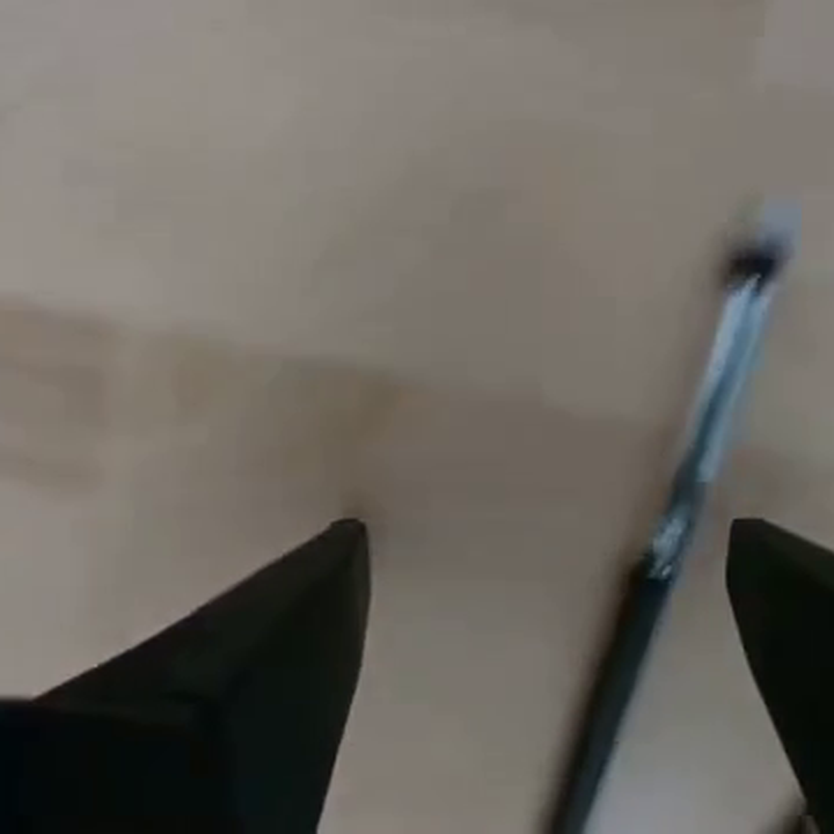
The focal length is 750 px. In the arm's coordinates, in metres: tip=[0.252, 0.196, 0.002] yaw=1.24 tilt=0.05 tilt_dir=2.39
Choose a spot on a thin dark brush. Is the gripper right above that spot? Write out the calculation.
Thin dark brush: pixel (700, 441)
Spot straight below the gripper: (535, 514)
Error right in the picture ≈ 0.026 m
Error up in the picture ≈ 0.012 m
Picture right, in the arm's axes = (cos(yaw), sin(yaw)) = (cos(1.24), sin(1.24)) = (0.325, 0.946)
Picture up, in the arm's axes = (-sin(yaw), cos(yaw)) = (-0.946, 0.325)
Move = error right × picture right + error up × picture up = 0.026 × (0.325, 0.946) + 0.012 × (-0.946, 0.325) = (-0.003, 0.028) m
New position = tip + move = (0.252, 0.196) + (-0.003, 0.028) = (0.249, 0.224) m
Distance to move = √((-0.003)² + 0.028²) = 0.028 m
Lined up (within 0.02 m)? 0.028 ≥ 0.02, so no
